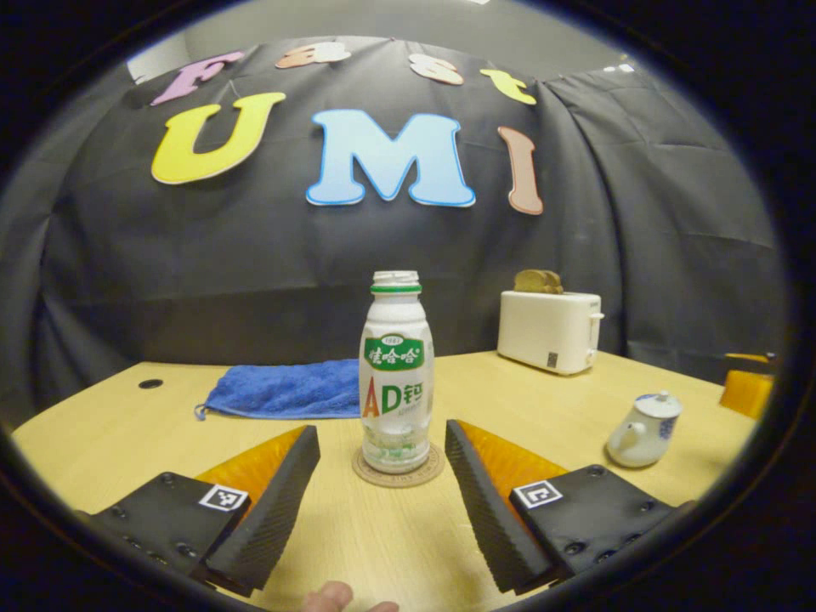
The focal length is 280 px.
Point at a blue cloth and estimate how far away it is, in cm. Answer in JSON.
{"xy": [260, 392], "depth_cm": 33.7}
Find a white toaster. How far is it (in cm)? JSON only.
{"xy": [547, 338], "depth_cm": 45.6}
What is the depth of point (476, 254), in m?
0.58
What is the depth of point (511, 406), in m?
0.34
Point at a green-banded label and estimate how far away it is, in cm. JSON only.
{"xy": [393, 351], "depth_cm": 19.0}
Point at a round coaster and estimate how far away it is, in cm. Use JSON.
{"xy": [430, 468], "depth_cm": 21.7}
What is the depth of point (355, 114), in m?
0.47
